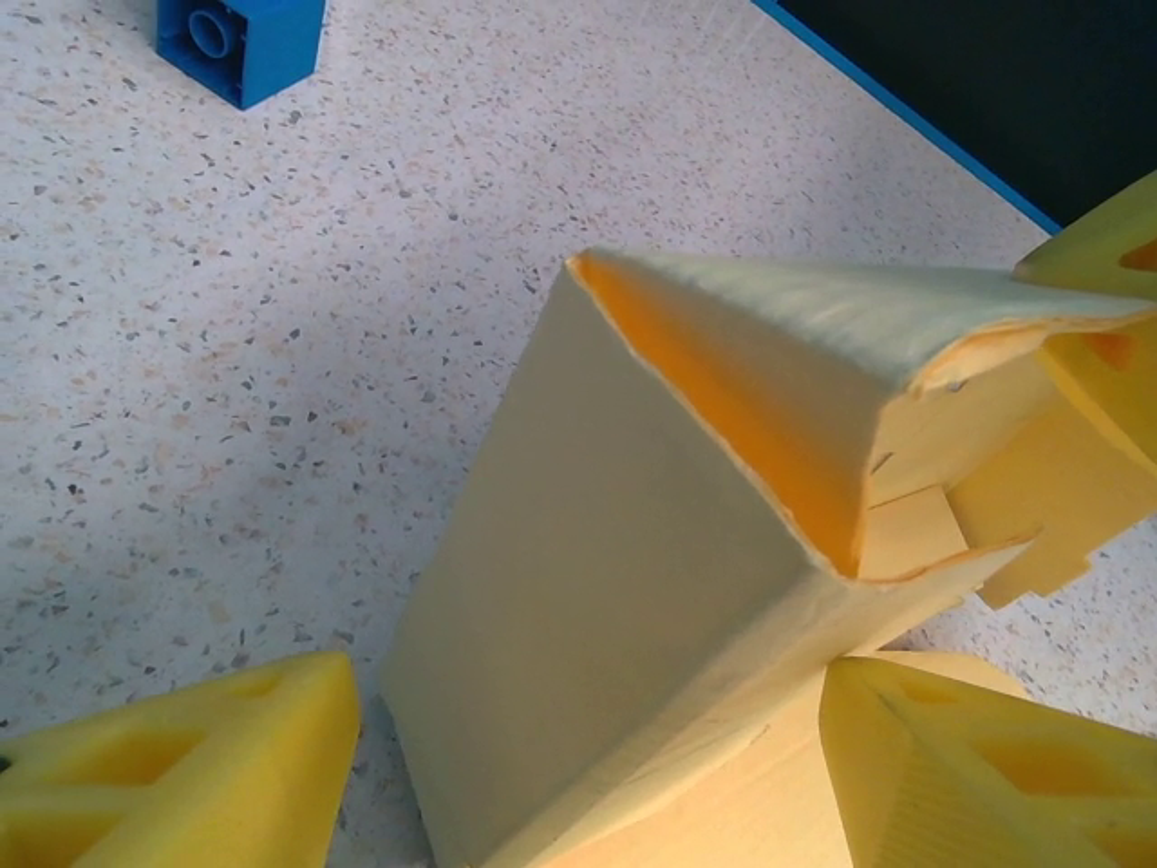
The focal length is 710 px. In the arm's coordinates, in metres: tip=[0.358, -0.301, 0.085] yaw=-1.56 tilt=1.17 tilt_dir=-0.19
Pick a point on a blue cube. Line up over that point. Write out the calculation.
Blue cube: pixel (246, 49)
Going straight down, the gripper lands at: (588, 691)
Error right in the image: about -0.093 m
Error up in the image: about 0.187 m
Image right, in the arm's axes = (cos(yaw), sin(yaw)) = (cos(-1.56), sin(-1.56)) = (0.011, -1.000)
Image up, in the arm's axes = (-sin(yaw), cos(yaw)) = (1.000, 0.011)
Move = error right * image right + error up * image up = -0.093 * (0.011, -1.000) + 0.187 * (1.000, 0.011) = (0.186, 0.095) m
Target = tip + move = (0.358, -0.301) + (0.186, 0.095) = (0.544, -0.206) m
Length of the move = sqrt(0.186^2 + 0.095^2) = 0.209 m
Lined up already (within 0.02 m)? 0.209 >= 0.02, so no
